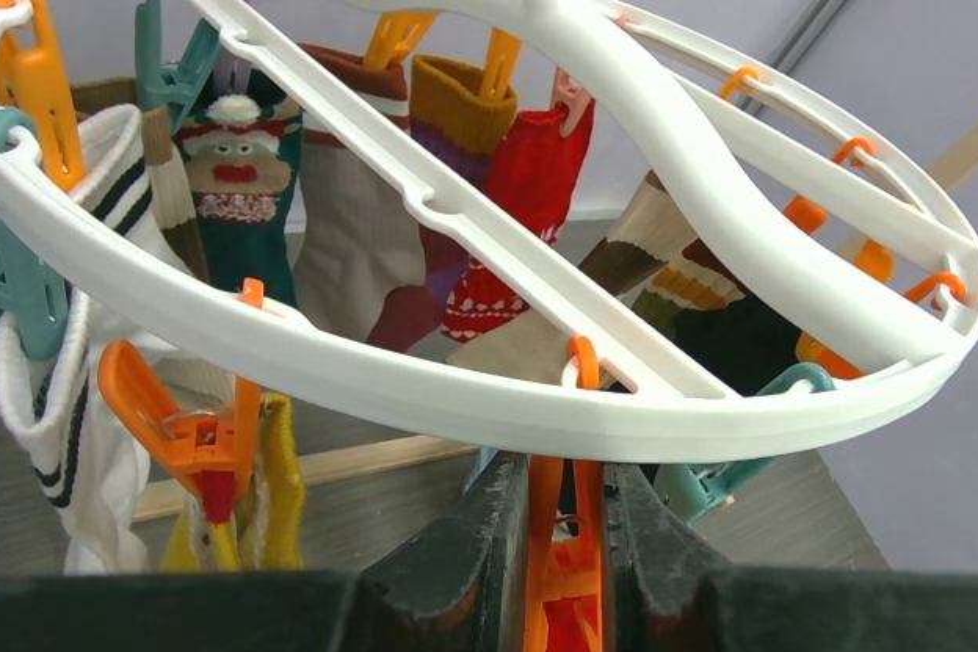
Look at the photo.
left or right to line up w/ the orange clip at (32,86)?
Left
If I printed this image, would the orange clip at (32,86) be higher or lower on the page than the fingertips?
Higher
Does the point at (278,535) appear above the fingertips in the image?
No
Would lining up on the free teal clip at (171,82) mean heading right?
No
